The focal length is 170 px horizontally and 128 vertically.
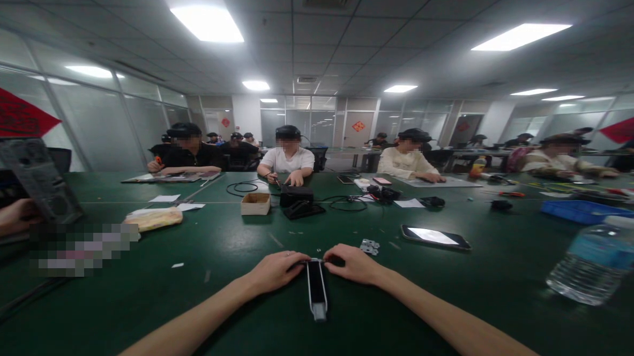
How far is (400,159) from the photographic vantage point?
62.26 inches

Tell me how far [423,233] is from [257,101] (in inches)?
250.85

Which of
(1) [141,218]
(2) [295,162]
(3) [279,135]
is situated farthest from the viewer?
(2) [295,162]

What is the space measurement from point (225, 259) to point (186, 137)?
1.342 m

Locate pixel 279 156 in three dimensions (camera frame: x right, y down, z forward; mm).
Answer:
(-303, -235, 1348)

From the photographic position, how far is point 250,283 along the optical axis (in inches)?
11.66

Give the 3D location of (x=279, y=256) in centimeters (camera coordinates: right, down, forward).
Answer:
(-8.0, 22.0, 35.9)

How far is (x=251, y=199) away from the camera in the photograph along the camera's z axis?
0.721m

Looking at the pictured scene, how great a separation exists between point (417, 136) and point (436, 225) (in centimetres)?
111.4

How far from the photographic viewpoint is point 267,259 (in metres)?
0.349

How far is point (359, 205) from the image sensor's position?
30.80 inches

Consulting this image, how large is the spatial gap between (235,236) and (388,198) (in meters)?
0.689

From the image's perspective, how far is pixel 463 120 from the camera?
7.387 m

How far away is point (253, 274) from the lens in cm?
31.2

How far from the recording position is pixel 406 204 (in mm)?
813

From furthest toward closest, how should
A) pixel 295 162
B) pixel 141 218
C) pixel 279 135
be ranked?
pixel 295 162, pixel 279 135, pixel 141 218

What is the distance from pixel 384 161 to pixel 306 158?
741 mm

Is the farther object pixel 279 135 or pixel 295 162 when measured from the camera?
pixel 295 162

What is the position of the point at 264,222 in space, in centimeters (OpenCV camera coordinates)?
(-18.6, 20.9, 58.9)

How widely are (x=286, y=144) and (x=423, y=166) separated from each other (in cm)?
125.1

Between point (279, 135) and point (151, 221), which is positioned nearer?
point (151, 221)

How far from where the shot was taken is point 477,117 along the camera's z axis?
24.731 ft
